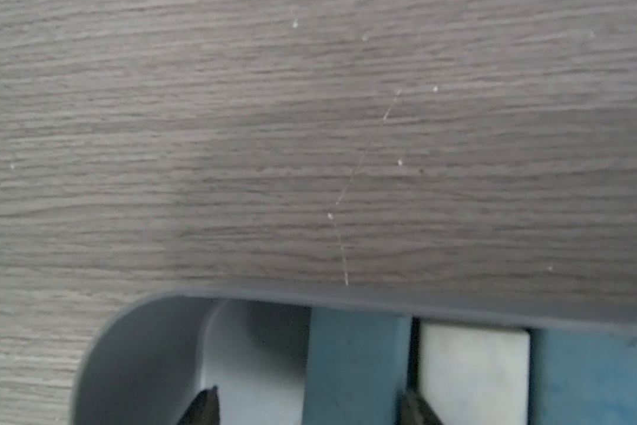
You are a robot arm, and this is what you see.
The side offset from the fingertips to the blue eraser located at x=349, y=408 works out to 6 millimetres right.
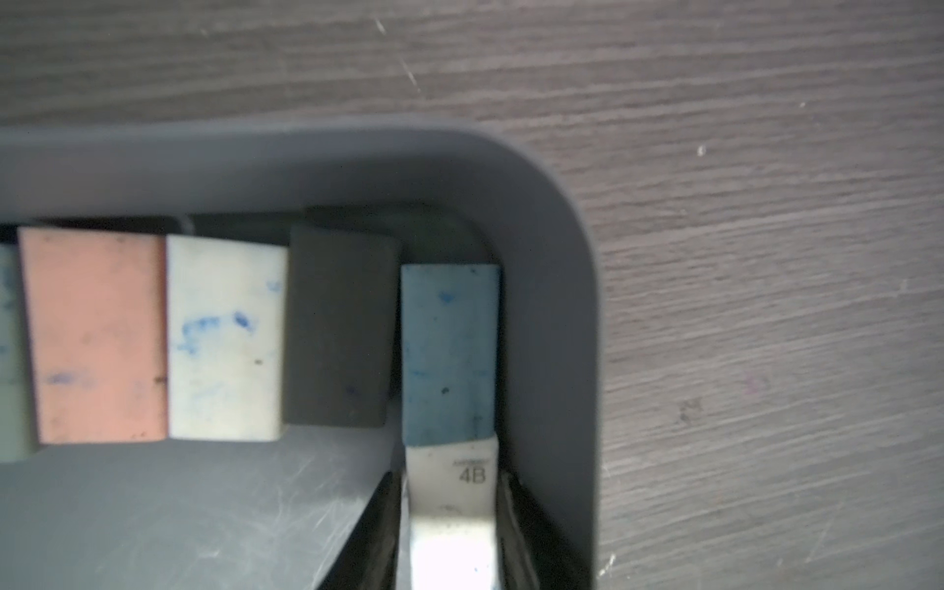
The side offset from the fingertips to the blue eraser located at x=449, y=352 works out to 3 millimetres left.
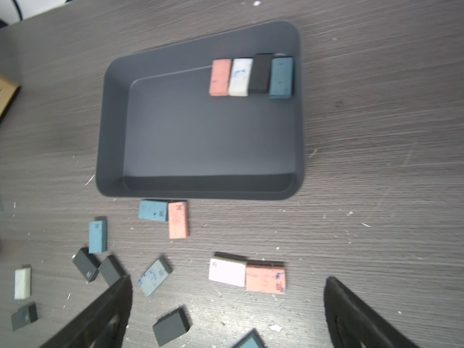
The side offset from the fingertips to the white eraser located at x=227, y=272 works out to 8 millimetres left.
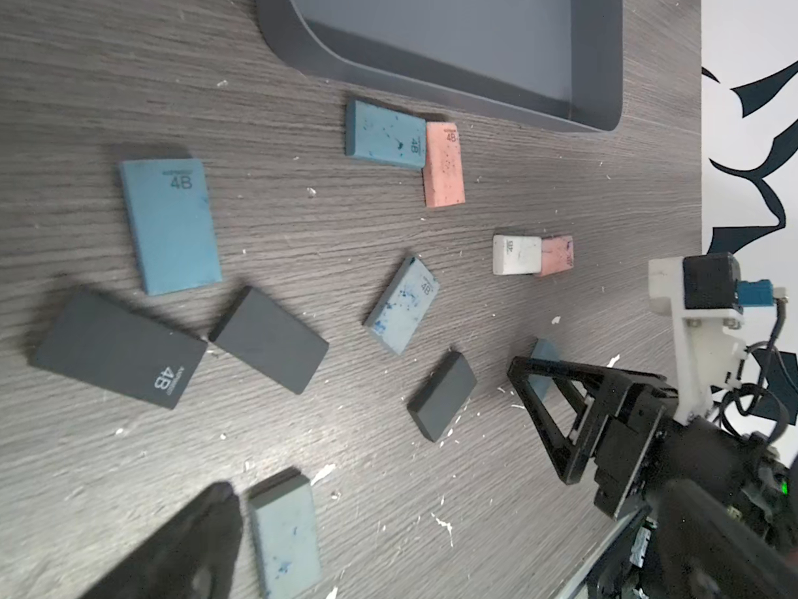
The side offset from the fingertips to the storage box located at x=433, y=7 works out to 4 millimetres left.
